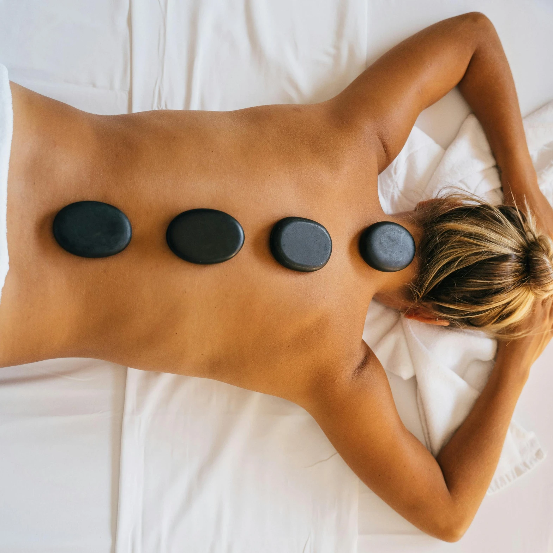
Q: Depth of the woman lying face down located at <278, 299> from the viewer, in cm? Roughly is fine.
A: 84 cm.
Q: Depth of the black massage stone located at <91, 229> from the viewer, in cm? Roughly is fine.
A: 76 cm.
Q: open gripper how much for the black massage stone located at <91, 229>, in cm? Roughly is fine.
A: 6 cm.
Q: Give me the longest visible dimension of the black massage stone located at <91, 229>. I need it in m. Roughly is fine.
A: 0.09 m.
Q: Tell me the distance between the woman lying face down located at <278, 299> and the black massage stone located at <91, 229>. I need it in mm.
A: 235 mm.
